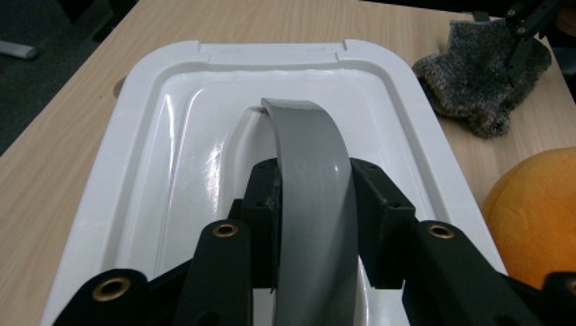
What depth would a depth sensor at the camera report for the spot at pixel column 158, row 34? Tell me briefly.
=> About 409 mm.
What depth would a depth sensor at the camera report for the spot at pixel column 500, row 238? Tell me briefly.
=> About 194 mm.
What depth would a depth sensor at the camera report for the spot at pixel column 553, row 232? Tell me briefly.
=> About 175 mm.
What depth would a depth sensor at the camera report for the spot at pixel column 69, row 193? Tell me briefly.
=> About 276 mm.
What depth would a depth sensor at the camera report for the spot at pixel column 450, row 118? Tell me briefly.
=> About 330 mm.
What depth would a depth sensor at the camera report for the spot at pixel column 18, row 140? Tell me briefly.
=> About 310 mm.
